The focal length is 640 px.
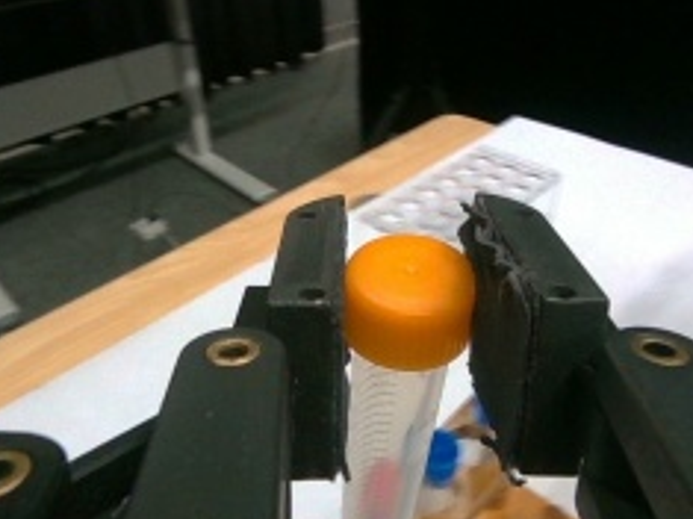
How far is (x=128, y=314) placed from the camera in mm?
532

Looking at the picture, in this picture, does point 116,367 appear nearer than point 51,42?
Yes

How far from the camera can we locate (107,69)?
1764mm

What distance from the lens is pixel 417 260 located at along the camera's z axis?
0.094 meters

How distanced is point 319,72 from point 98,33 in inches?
38.48

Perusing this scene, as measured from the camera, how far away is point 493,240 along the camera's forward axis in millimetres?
90

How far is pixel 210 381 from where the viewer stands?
2.58 inches

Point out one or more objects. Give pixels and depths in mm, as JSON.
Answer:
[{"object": "orange cap", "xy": [408, 302], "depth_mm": 88}]

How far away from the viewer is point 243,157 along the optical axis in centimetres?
210.0

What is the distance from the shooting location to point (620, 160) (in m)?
0.678

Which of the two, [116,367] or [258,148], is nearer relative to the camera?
[116,367]

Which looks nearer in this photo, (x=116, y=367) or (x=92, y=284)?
(x=116, y=367)

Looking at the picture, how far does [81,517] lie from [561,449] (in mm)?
56

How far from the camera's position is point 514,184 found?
0.505 meters

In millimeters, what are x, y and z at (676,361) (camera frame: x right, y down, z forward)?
(35, 11, 69)

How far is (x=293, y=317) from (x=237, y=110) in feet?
8.043

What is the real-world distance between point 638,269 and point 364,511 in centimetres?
46.4

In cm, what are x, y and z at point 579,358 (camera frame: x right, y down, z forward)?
(2.7, 1.2, 7.6)
